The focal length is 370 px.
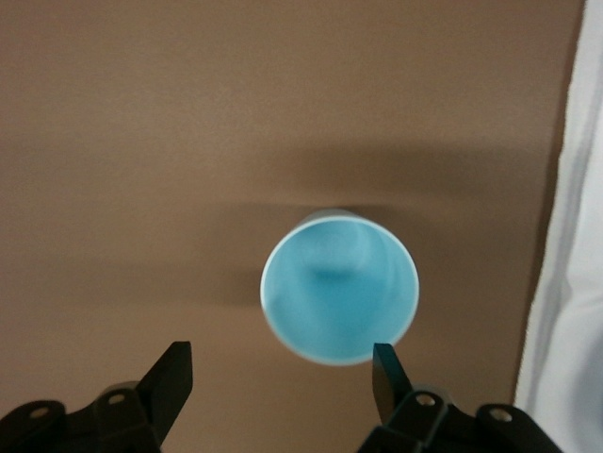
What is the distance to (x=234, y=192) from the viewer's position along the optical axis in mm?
241

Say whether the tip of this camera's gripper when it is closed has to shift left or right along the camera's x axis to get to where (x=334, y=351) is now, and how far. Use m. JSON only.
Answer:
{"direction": "right", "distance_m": 0.025}

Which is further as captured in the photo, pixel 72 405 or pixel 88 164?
pixel 72 405

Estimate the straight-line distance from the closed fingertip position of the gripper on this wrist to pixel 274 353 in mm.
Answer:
103

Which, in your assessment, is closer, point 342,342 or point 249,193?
point 342,342

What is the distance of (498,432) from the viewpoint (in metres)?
0.09

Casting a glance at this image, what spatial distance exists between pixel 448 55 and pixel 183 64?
16.3 centimetres

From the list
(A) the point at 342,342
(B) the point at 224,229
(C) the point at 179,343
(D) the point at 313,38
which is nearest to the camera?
(C) the point at 179,343

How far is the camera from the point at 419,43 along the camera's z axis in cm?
22.0

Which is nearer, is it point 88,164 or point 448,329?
point 88,164

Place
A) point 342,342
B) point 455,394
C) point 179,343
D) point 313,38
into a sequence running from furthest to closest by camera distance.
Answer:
1. point 455,394
2. point 313,38
3. point 342,342
4. point 179,343

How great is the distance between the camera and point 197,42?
222mm

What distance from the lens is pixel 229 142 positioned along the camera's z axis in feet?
0.77

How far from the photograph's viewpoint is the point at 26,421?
0.10 meters

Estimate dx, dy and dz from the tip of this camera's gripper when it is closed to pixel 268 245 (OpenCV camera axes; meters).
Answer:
(-0.014, -0.052, 0.084)

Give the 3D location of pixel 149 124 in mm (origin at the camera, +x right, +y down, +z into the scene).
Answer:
(-99, -68, 232)

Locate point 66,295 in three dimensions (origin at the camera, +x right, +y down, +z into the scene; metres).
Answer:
(-0.169, 0.046, 0.257)

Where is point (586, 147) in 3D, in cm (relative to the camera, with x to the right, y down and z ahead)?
(18.0, -5.3, 23.1)

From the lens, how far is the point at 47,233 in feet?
0.81

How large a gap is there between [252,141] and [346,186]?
0.219 ft

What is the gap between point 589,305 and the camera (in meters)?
0.25

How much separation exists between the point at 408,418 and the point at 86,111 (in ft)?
0.82

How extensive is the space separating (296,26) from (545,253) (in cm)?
22.1

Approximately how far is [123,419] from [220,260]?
15.6 centimetres

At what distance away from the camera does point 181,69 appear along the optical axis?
22.5 cm

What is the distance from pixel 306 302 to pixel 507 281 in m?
0.14

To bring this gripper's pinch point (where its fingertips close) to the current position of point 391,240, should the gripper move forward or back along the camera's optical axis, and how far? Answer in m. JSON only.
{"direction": "forward", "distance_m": 0.047}
